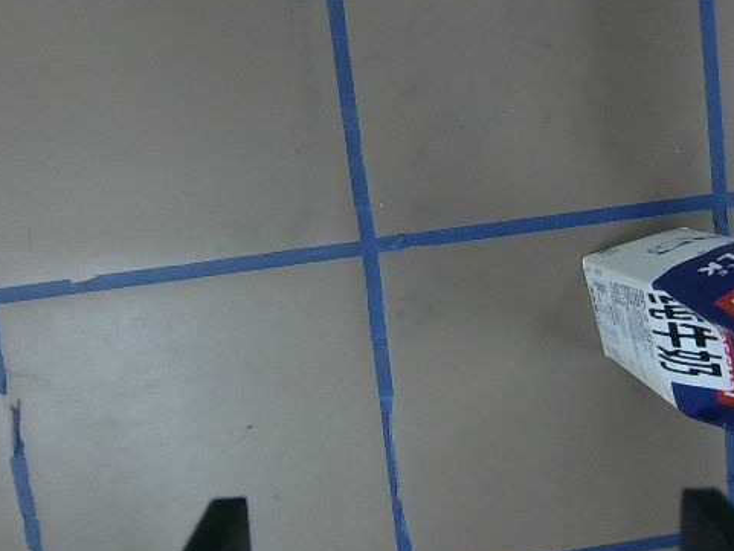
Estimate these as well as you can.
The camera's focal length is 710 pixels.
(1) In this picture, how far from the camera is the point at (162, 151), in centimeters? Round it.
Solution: About 45 cm
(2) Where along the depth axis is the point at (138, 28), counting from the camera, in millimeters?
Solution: About 435 mm
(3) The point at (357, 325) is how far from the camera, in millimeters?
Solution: About 470 mm
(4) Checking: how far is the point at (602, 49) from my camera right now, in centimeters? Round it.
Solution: About 44 cm
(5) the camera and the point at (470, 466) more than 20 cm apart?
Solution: Yes
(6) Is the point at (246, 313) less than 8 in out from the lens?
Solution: No
